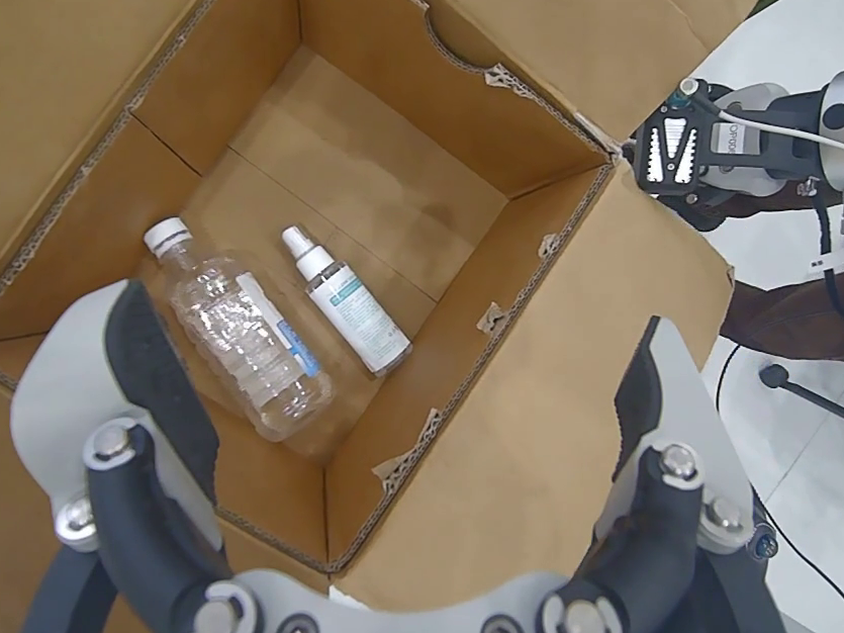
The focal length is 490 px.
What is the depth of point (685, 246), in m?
0.282
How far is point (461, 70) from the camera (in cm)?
31.0
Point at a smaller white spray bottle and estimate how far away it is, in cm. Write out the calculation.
Location: (350, 317)
Opposite edges: (286, 229), (395, 363)
Size in pixels = √((395 - 286)² + (363 - 229)²) = 173 px
True size ≈ 13.9 cm
Distance = focal length × true size / size in pixels = 490 × 13.9 / 173 = 39.4 cm
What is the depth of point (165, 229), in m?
0.350
